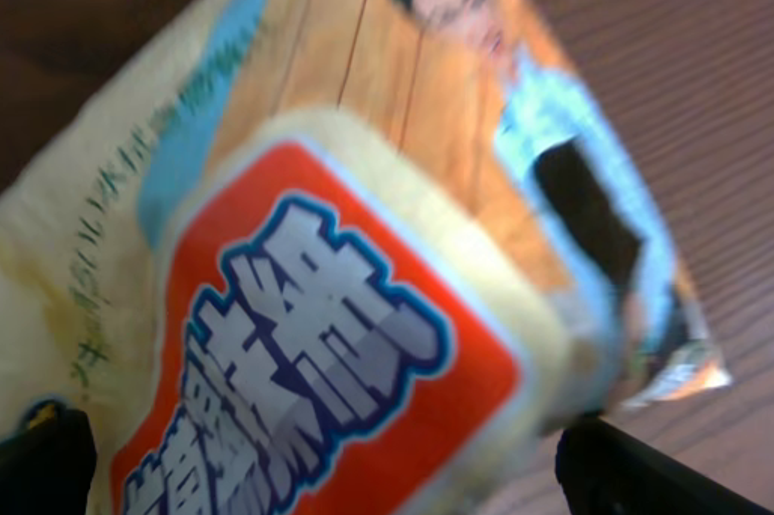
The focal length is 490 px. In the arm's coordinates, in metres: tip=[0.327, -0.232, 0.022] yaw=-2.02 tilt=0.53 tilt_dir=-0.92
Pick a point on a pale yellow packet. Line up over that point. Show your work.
Pale yellow packet: pixel (335, 295)
Going straight down, the gripper lands at: (288, 401)
Error right in the image ~ -0.006 m (measured parallel to the ground, though from here the point appears right of the landing spot)
Error up in the image ~ 0.029 m
Image right, in the arm's axes = (cos(yaw), sin(yaw)) = (cos(-2.02), sin(-2.02)) = (-0.434, -0.901)
Image up, in the arm's axes = (-sin(yaw), cos(yaw)) = (0.901, -0.434)
Move = error right * image right + error up * image up = -0.006 * (-0.434, -0.901) + 0.029 * (0.901, -0.434) = (0.029, -0.007) m
Target = tip + move = (0.327, -0.232) + (0.029, -0.007) = (0.356, -0.239) m
Length of the move = sqrt(0.029**2 + (-0.007)**2) = 0.030 m
Already lined up (within 0.02 m)? 0.030 >= 0.02, so no
